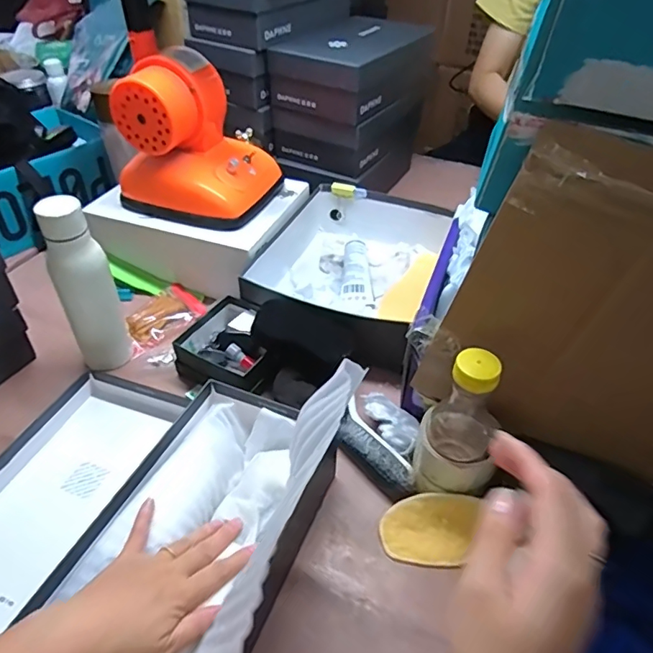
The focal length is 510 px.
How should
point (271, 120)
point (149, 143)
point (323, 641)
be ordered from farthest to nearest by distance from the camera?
point (271, 120)
point (149, 143)
point (323, 641)

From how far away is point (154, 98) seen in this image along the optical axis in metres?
0.692

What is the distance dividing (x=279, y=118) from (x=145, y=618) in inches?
33.22

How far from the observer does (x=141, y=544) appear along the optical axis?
42.2 centimetres

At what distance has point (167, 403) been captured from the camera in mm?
640

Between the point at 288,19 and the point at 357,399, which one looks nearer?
the point at 357,399

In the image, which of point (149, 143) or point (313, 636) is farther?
point (149, 143)

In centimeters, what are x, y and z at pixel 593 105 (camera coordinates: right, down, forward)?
(17.8, -14.8, 34.2)

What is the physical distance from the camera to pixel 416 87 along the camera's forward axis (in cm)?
101.2

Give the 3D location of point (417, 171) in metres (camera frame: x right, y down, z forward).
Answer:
(0.208, -0.355, 1.174)

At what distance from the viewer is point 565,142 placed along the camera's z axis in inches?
13.52

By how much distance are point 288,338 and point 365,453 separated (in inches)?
7.28

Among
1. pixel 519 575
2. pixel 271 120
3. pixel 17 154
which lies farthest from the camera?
pixel 271 120

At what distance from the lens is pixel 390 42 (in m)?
0.895

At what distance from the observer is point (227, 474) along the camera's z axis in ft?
1.776

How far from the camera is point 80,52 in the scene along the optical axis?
1.132 metres

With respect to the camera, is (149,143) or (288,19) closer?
(149,143)

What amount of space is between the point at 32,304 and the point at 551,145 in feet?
2.252

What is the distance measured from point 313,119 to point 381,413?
58.2 centimetres

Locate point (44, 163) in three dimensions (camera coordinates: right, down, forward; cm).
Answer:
(-47.6, -27.5, 86.6)

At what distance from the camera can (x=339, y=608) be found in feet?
1.573

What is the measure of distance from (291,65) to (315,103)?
7.1 cm

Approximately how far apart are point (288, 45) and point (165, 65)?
0.263m
